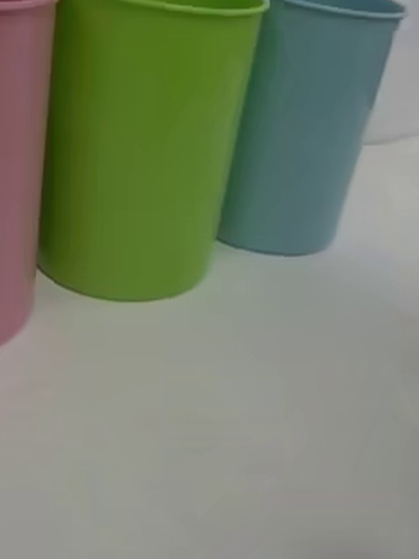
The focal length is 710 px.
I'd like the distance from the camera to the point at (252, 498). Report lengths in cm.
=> 39.6 cm
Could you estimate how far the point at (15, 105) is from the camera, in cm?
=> 39.8 cm
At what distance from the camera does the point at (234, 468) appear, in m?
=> 0.416 m
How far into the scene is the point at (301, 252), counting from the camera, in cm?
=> 65.4 cm
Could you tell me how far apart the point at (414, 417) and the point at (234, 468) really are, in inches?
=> 5.5 in
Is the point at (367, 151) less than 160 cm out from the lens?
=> Yes
